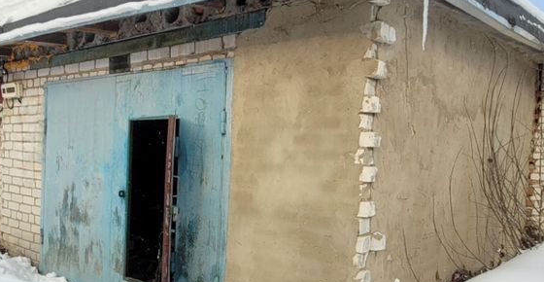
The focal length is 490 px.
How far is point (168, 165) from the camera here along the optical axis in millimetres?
3397

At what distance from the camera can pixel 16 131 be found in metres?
5.19

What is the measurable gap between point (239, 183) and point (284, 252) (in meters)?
0.58

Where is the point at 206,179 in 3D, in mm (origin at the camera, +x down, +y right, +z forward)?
(301, -523, 3780)

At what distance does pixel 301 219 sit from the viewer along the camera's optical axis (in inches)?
131

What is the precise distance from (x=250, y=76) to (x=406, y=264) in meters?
1.69

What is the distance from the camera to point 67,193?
4654mm

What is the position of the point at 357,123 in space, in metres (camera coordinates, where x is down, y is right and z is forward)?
(-0.10, 0.48, 3.13)

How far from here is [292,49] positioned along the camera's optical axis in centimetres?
339

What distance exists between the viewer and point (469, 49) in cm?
444

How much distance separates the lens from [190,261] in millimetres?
3858

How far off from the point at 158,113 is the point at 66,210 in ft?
5.27

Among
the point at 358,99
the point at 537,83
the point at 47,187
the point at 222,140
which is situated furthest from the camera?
the point at 537,83

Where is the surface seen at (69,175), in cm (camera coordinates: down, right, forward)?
(35, -205, 464)

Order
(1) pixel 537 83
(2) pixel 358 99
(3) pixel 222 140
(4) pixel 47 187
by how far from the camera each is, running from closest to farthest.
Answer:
(2) pixel 358 99, (3) pixel 222 140, (4) pixel 47 187, (1) pixel 537 83

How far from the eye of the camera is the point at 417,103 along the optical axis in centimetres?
368

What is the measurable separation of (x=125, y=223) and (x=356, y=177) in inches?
84.5

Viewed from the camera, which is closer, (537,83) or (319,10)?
(319,10)

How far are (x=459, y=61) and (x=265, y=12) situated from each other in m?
1.69

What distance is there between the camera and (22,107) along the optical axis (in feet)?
16.9

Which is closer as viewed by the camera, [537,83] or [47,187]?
[47,187]

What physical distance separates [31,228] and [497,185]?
15.4ft
